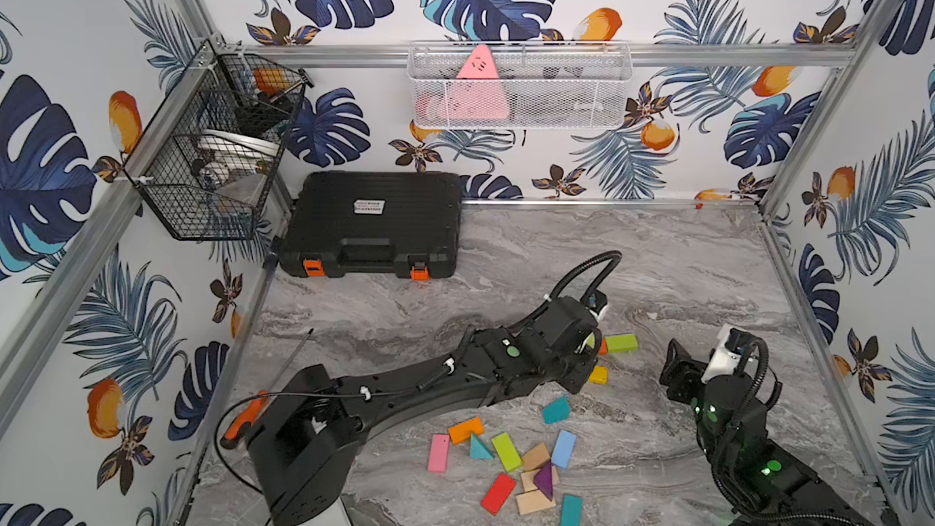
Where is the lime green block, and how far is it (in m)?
(511, 460), 0.849 m
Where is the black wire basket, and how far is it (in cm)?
(206, 167), 84.8 cm
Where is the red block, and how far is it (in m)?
(494, 499), 0.822 m
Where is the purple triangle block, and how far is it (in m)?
(544, 478), 0.808 m
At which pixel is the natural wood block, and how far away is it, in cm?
(530, 501), 81.1 cm
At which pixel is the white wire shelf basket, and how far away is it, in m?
(487, 86), 0.934 m
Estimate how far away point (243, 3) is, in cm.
89.3
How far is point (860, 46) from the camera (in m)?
0.92
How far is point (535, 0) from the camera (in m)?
0.88
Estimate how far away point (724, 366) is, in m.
0.72
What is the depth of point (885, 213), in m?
0.89
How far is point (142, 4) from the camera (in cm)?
78.4
